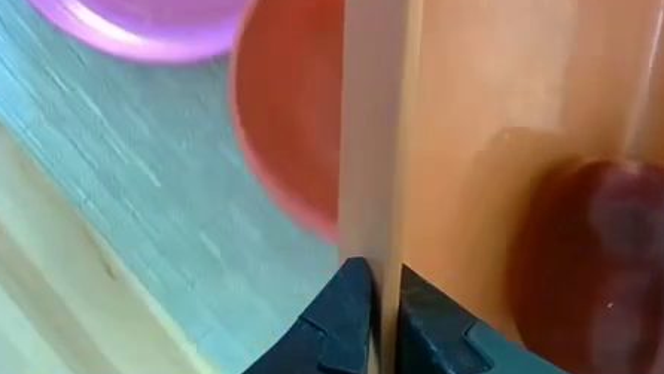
which one closer to camera, the surface at (244, 73) or the surface at (119, 93)? The surface at (244, 73)
Where along the depth axis is the surface at (302, 291), counting from the camera? Roughly is fine. 290 millimetres
Looking at this photo, what's the depth of the surface at (143, 252)? Roughly is fine. 294 millimetres
What is the depth value of the surface at (210, 23)? Roughly is fine. 274 millimetres
How far from the camera would you say the surface at (5, 236) is? Roughly is fine. 298 millimetres
I'm checking: the surface at (60, 336) further than 200 millimetres from the camera? Yes
